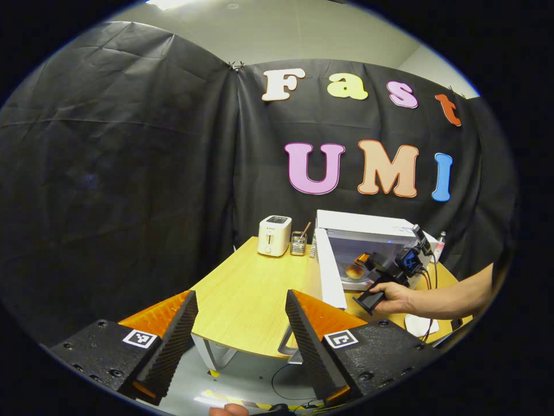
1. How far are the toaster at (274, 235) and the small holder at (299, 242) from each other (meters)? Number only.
0.135
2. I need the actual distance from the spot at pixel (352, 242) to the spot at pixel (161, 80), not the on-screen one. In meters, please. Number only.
0.970
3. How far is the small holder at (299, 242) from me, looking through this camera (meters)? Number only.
0.808
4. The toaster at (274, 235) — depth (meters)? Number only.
0.748
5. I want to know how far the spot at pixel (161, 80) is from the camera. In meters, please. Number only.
0.449
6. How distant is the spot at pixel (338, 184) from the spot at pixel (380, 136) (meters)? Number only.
0.386
